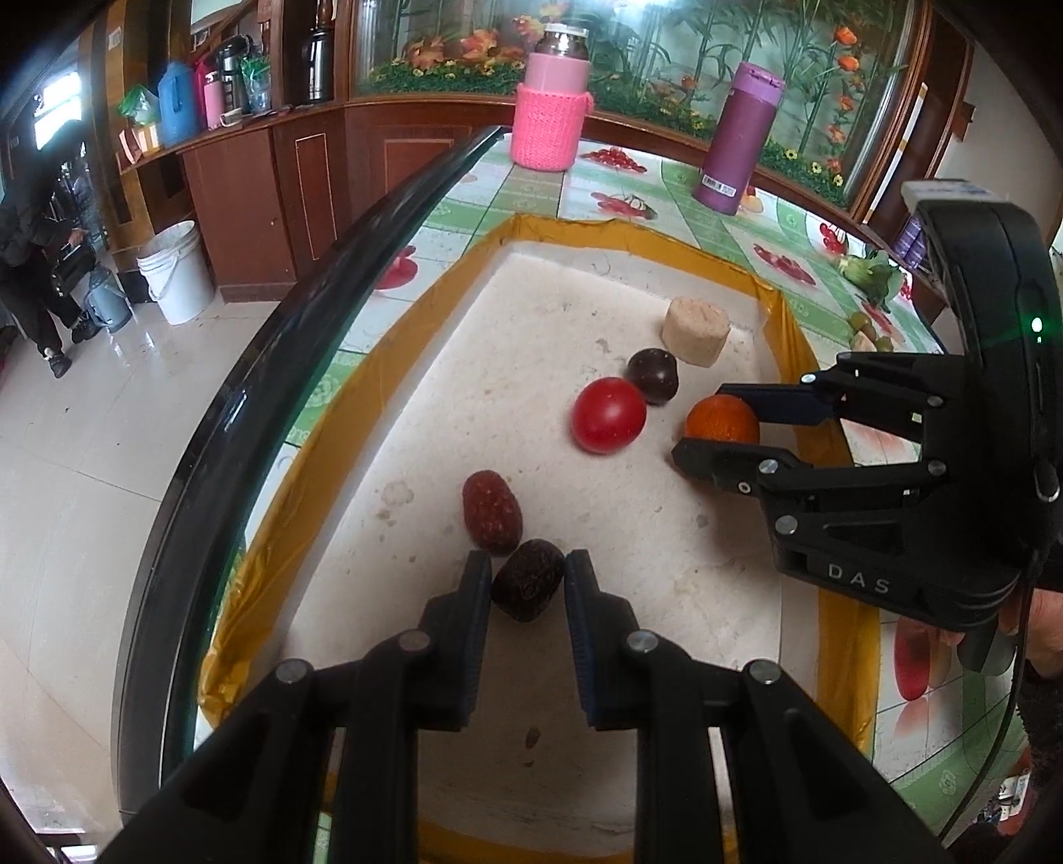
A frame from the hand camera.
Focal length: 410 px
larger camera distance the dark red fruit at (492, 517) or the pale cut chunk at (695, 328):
pale cut chunk
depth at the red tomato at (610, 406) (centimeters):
15
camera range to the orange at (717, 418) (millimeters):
156
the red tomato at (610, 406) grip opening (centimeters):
3
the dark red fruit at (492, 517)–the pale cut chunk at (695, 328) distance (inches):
6
